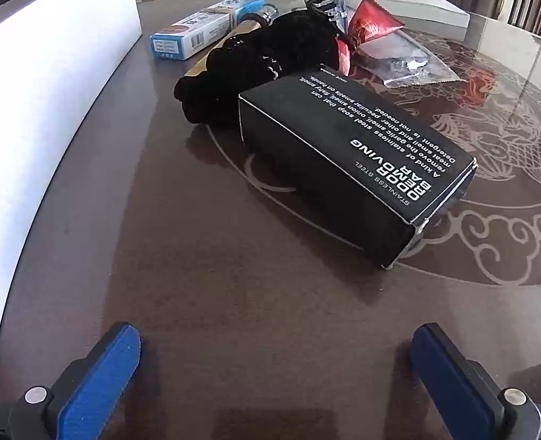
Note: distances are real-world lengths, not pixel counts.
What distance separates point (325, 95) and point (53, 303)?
159 millimetres

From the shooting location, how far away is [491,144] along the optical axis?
0.184 m

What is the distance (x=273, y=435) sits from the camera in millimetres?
92

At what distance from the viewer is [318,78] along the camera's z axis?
0.158m

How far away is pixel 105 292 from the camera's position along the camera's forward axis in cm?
12.5

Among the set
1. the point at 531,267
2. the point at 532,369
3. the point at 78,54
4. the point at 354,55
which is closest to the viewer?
the point at 532,369

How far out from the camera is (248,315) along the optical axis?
11.9 centimetres

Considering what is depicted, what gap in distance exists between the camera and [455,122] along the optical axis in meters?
0.198

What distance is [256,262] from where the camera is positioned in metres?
0.133

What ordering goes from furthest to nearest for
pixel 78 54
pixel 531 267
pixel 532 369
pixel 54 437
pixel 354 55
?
pixel 354 55 > pixel 78 54 > pixel 531 267 > pixel 532 369 > pixel 54 437

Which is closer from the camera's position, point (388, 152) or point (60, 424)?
point (60, 424)

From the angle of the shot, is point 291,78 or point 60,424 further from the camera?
point 291,78

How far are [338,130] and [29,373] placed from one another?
0.553ft

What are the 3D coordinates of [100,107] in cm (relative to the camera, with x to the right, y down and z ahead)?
(-12.8, -8.6, 21.4)

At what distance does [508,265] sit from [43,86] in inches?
10.72

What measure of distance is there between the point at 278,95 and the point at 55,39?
15.3 centimetres

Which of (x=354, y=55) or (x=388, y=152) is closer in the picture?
(x=388, y=152)

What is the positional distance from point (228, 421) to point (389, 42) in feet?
1.011

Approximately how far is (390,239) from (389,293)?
2.4cm

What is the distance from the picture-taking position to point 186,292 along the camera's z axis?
12.5cm

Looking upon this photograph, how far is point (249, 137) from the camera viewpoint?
0.165m

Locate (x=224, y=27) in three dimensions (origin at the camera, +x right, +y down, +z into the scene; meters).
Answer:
(-0.044, -0.185, 0.273)

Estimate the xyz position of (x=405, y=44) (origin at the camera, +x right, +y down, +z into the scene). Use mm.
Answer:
(126, -165, 256)
